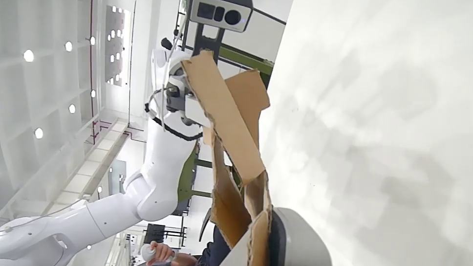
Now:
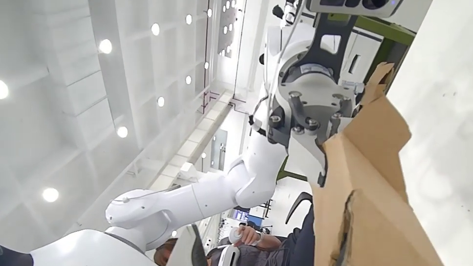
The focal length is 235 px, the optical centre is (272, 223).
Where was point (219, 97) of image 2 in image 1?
[111, 126]
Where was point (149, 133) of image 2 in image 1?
[25, 170]
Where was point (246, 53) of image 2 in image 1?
[138, 81]
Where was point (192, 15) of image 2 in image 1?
[72, 42]
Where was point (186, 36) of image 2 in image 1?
[67, 64]
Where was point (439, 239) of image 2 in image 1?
[306, 209]
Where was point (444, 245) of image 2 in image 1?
[309, 212]
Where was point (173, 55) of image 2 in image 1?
[51, 82]
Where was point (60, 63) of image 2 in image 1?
out of view
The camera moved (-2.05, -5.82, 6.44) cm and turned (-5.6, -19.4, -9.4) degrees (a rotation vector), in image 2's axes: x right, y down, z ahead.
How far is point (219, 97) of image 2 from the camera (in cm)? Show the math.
Match in image 1: (111, 126)
Lens distortion: small
Without the rotation = (111, 126) rotated by (5.6, 19.4, 9.4) degrees = (221, 97)
Disparity in x = 221 − 219 = 2 px, too small to triangulate
Depth ≈ 671.8 cm
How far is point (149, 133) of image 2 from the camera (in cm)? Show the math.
Match in image 1: (25, 170)
Lens distortion: too large to triangulate
Depth ≈ 548.4 cm
